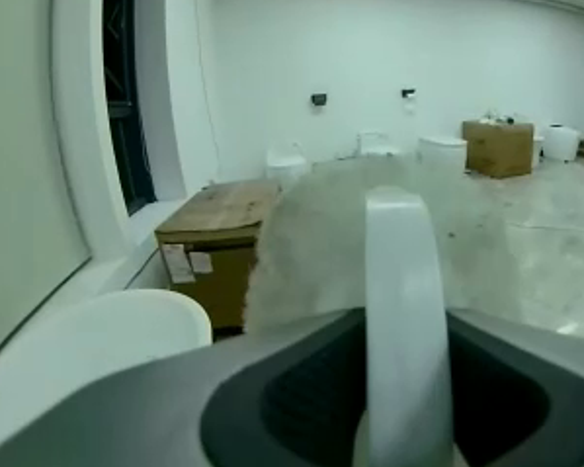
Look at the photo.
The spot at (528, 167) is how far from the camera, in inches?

106 inches.

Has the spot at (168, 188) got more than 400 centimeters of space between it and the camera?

No.

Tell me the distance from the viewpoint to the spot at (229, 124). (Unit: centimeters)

319 centimeters.

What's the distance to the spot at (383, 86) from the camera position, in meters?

3.04 meters.

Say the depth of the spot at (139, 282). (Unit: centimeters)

141 centimeters.

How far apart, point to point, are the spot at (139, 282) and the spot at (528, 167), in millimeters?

3772 millimeters.

